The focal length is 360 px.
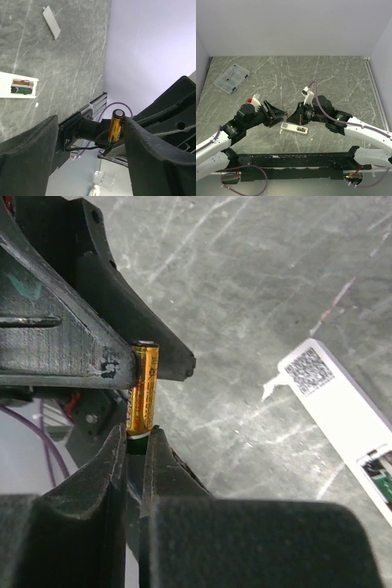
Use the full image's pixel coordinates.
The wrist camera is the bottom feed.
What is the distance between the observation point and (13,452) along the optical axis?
1.930 ft

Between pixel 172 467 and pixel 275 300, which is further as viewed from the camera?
pixel 275 300

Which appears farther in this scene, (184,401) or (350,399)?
(184,401)

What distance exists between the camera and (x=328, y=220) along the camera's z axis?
288mm

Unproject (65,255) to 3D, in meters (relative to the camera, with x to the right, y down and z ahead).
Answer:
(-0.073, -0.076, 0.190)

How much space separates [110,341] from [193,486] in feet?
0.20

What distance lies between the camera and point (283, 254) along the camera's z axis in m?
0.31

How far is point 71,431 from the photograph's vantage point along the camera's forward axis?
48.0cm

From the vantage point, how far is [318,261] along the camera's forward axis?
0.955 feet

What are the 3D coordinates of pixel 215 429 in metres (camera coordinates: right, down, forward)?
(0.018, 0.036, 0.340)

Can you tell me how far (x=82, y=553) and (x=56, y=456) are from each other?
1.577 ft

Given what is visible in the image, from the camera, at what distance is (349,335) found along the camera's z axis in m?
0.27

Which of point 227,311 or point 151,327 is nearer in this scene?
point 151,327

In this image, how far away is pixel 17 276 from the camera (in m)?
0.13

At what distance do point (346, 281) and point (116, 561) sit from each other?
271 millimetres

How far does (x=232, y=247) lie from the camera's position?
340 millimetres

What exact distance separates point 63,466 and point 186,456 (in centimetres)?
21.6
